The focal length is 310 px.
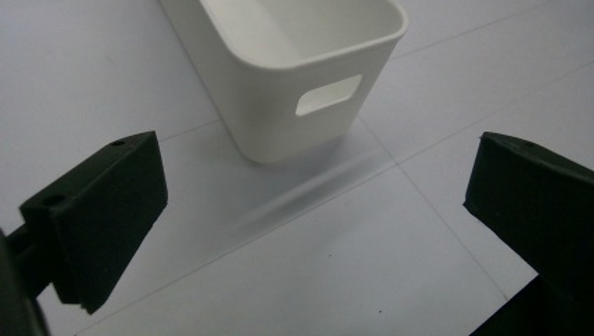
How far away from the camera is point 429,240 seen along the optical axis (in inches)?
7.79

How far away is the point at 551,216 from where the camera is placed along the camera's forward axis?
66 mm

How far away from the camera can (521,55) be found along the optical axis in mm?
314

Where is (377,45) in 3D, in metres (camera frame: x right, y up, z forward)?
(0.038, 0.058, 0.144)

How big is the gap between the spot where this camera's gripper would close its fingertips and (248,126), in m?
0.071

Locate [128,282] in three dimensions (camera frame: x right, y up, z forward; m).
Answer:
(-0.091, -0.062, 0.163)

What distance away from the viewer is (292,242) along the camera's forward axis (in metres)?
0.185

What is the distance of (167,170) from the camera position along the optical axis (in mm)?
200

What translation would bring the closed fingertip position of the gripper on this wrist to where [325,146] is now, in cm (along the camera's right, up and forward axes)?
(1.6, 1.2, 11.7)

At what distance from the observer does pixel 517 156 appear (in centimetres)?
7.3

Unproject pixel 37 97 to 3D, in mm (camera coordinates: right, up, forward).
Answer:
(-186, 51, 215)

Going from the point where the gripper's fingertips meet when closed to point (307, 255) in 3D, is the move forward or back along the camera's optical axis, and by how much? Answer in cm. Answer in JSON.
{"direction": "forward", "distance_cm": 7.5}

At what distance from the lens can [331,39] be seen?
218 millimetres

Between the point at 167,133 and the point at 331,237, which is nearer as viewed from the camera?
the point at 331,237

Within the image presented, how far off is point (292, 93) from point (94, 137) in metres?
0.149

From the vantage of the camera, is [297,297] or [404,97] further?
[404,97]

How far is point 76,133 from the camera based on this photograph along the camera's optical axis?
0.204 m

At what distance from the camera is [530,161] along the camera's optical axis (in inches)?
2.76

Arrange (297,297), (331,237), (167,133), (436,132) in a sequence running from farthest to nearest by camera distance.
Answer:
(436,132) → (167,133) → (331,237) → (297,297)

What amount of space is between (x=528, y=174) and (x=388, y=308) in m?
0.130

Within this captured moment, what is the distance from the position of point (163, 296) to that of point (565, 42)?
1.502 feet

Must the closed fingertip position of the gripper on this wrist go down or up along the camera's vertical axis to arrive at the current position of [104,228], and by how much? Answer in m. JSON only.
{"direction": "down", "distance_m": 0.017}

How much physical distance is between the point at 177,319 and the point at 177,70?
0.603ft

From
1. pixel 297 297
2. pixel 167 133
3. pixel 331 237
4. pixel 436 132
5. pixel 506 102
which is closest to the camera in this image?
pixel 297 297

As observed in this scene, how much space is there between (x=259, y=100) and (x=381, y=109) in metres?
0.138

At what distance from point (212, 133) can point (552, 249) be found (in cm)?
19.6

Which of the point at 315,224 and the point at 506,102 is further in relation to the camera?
the point at 506,102
